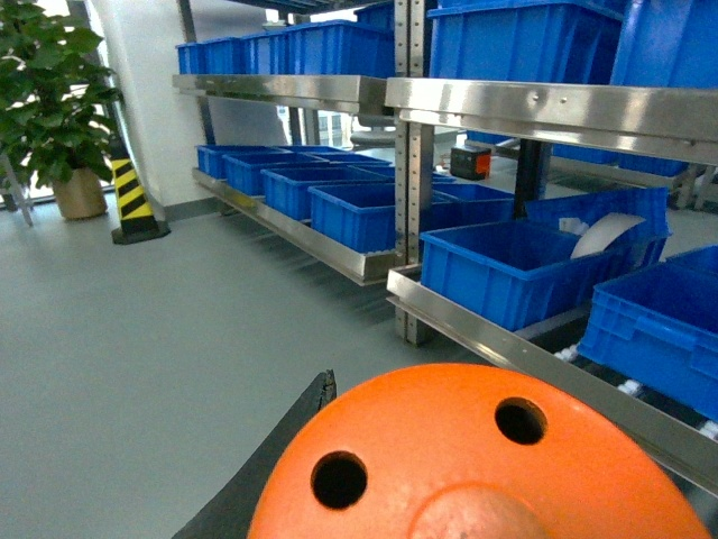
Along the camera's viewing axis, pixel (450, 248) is 119.1 centimeters out.
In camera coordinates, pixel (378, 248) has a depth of 163.1 centimeters.
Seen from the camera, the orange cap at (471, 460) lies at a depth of 7.3 centimeters.
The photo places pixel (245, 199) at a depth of 229.7 centimeters.
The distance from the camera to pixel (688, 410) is 90.8 centimeters.
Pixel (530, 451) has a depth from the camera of 7.5 centimeters.
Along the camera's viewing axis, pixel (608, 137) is 77.7 centimeters out.
